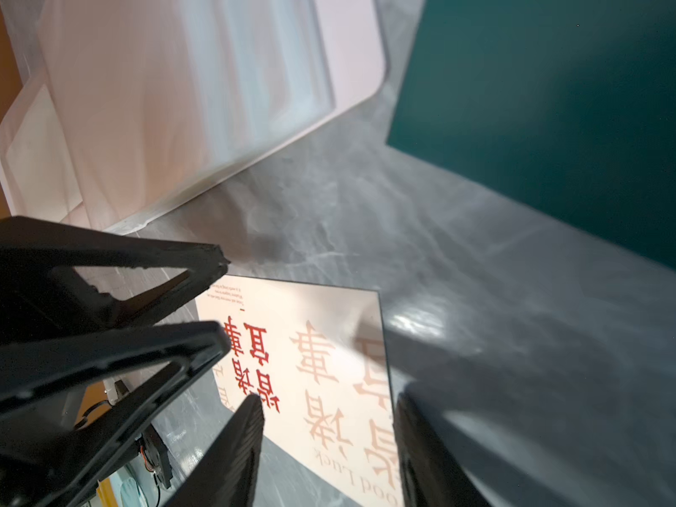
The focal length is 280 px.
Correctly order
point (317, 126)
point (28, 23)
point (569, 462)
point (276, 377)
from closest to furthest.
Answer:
point (569, 462) < point (317, 126) < point (276, 377) < point (28, 23)

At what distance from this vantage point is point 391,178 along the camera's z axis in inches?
3.21

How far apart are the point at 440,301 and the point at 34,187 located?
0.394 metres

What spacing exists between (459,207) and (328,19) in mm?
63

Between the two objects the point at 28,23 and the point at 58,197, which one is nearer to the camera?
the point at 58,197

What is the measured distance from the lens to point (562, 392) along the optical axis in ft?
0.223

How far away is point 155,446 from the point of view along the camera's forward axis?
0.379 meters

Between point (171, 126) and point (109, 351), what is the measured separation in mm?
94

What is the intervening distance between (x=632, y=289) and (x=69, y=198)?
1.177ft

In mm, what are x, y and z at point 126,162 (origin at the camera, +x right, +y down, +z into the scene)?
(-125, -50, 161)

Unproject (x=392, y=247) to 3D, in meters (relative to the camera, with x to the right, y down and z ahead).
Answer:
(0.016, -0.002, 0.086)

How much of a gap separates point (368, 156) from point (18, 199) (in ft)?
1.389

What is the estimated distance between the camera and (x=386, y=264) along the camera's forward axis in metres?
0.089

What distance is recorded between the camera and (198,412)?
0.806 ft

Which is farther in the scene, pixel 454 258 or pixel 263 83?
pixel 263 83

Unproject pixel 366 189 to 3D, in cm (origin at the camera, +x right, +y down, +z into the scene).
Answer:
(0.9, -1.8, 8.7)

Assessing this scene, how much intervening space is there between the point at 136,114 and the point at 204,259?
0.085 meters

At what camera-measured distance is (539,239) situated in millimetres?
63

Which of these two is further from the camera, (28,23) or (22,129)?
(28,23)

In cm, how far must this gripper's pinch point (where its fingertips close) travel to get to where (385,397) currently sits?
2.1

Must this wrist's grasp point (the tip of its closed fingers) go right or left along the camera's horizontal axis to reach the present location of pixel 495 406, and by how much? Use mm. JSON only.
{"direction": "right", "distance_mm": 45}

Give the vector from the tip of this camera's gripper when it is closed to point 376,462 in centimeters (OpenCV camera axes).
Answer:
(1.8, 2.8, 1.8)

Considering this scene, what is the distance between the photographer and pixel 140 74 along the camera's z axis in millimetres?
135

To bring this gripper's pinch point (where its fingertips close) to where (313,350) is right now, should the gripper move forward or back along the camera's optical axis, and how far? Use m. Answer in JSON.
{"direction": "forward", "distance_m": 0.027}

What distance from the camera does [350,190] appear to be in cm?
9.1

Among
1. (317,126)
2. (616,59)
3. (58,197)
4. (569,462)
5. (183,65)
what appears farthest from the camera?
(58,197)

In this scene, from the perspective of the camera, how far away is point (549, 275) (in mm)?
64
